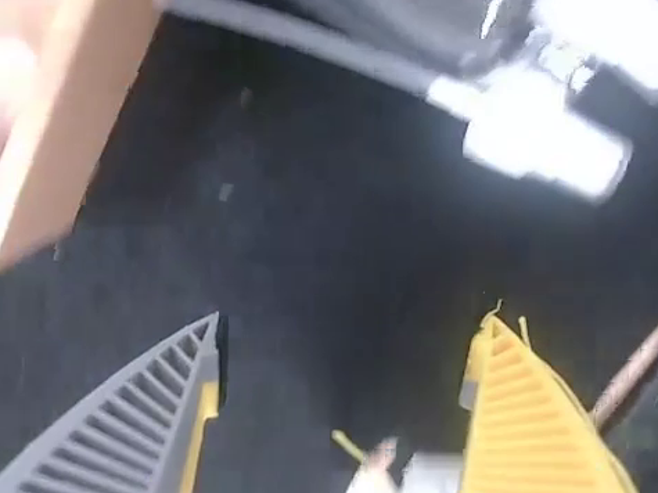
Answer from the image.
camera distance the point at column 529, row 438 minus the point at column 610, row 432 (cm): -11.8
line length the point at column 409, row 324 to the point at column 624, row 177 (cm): 7.9
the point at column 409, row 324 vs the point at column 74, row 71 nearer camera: point at column 74, row 71
